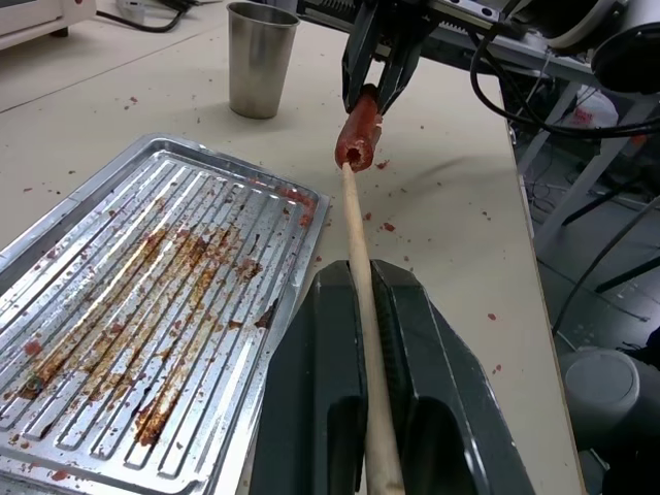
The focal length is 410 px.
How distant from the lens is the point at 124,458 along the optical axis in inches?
6.10

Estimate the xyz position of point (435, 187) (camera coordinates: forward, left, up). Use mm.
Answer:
(373, -97, 56)

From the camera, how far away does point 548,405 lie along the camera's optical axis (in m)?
0.222

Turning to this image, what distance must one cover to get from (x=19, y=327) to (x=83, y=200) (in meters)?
0.084

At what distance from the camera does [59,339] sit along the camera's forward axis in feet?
0.602

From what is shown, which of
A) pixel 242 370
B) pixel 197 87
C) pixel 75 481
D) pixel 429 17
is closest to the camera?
pixel 75 481

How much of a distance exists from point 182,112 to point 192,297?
22.7cm

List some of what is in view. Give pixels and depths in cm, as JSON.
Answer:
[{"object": "wooden skewer", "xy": [355, 248], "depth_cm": 10.8}, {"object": "grey metal cup", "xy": [260, 60], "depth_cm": 36.3}]

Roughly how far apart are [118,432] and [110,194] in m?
0.156

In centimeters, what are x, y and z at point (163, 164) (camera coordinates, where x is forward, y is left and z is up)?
(29.7, 12.2, 6.1)

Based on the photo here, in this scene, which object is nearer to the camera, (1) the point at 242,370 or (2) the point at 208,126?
(1) the point at 242,370

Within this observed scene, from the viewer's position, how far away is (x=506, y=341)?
0.819ft

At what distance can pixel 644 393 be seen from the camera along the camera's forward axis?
360mm

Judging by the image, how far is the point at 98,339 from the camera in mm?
188

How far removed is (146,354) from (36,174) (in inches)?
6.63

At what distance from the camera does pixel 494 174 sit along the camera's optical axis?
421 millimetres

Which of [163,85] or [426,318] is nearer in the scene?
[426,318]

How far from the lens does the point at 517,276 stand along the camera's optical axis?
0.298 metres
